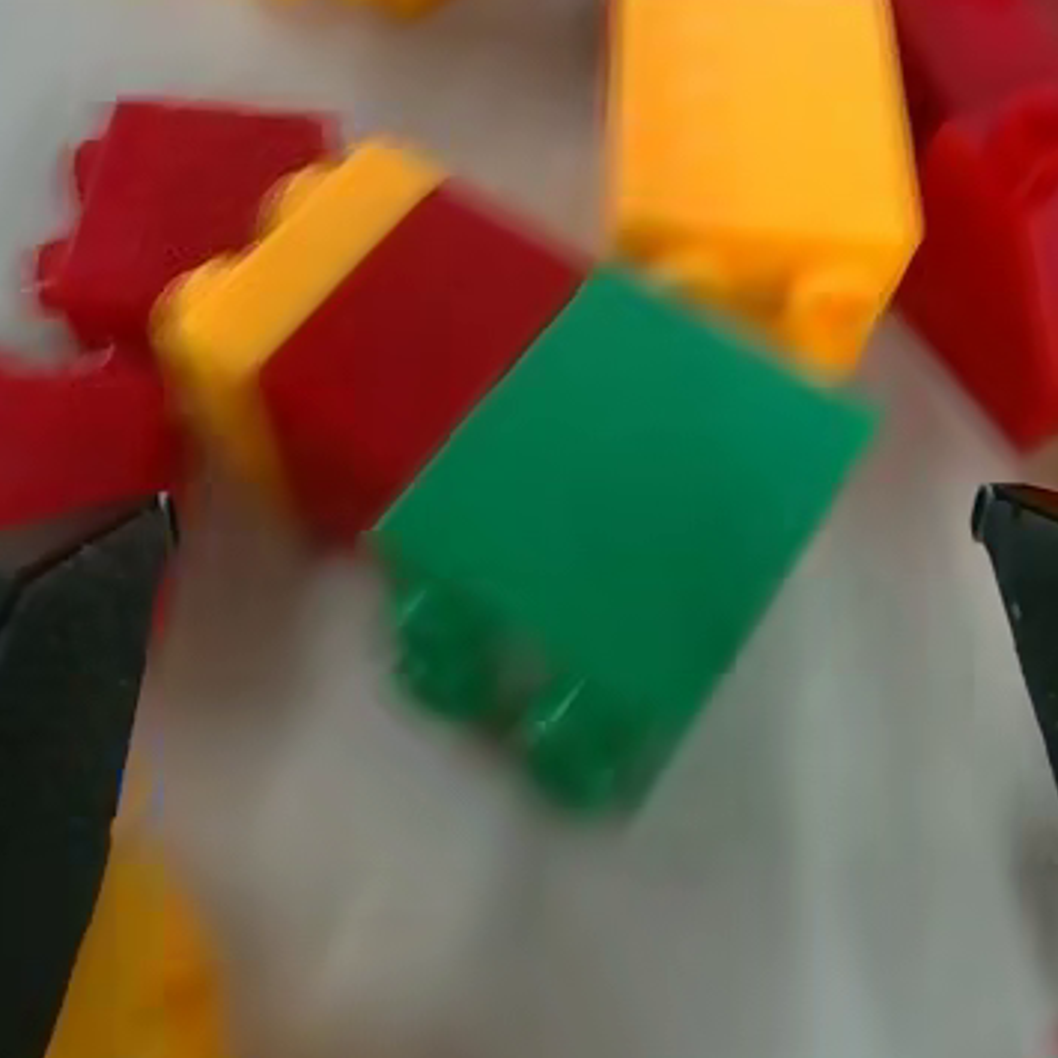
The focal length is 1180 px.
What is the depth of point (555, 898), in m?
0.11
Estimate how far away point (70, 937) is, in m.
0.08
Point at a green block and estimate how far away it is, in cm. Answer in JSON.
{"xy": [621, 508], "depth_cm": 9.9}
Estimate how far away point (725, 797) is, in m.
0.12
